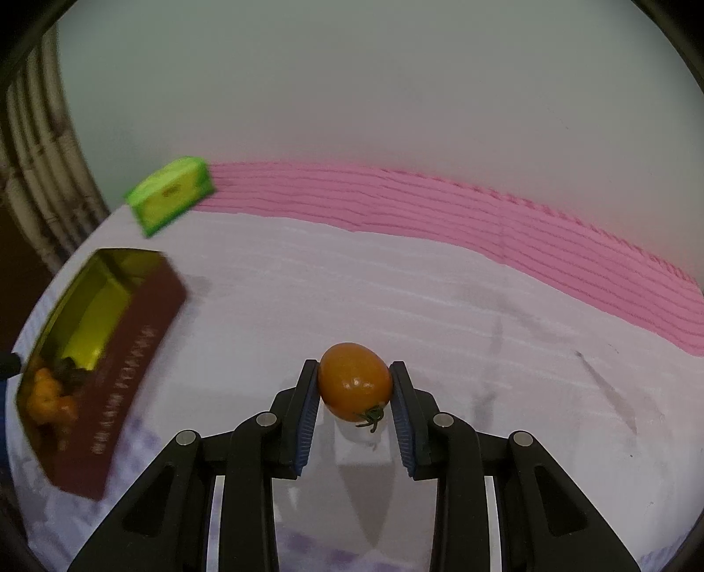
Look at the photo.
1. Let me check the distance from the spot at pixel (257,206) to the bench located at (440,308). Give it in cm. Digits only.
25.0
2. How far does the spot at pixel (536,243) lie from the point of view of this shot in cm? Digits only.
24.0
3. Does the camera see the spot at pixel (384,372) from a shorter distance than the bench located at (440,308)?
Yes.
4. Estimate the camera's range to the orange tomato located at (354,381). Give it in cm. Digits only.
9.5
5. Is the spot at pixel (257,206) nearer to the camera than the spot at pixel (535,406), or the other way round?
spot at pixel (535,406)
